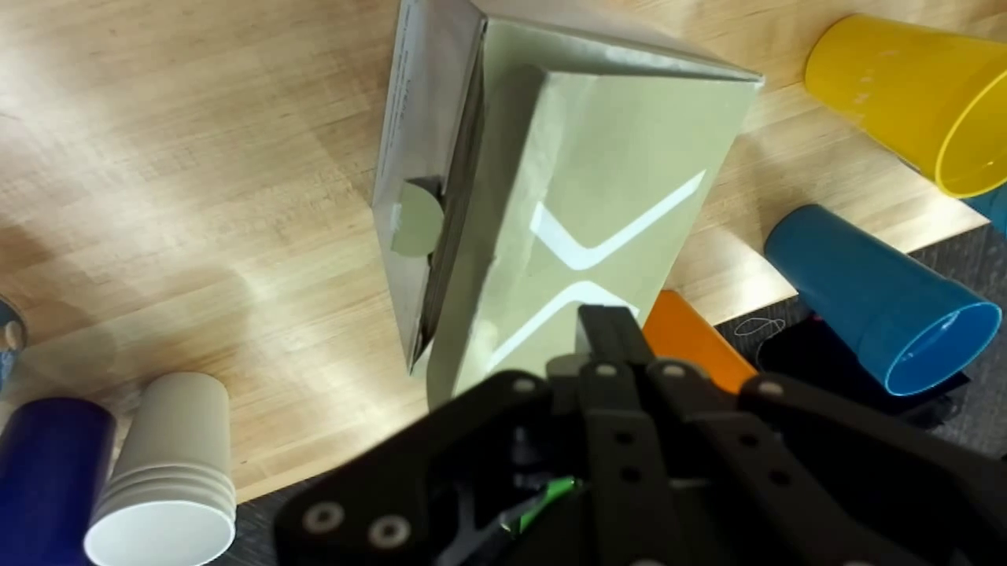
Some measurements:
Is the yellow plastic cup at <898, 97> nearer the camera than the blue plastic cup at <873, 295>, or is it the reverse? yellow plastic cup
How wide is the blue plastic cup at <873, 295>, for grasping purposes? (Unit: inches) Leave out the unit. 3.1
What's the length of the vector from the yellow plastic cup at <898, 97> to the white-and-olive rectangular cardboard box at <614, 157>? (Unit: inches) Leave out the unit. 9.7
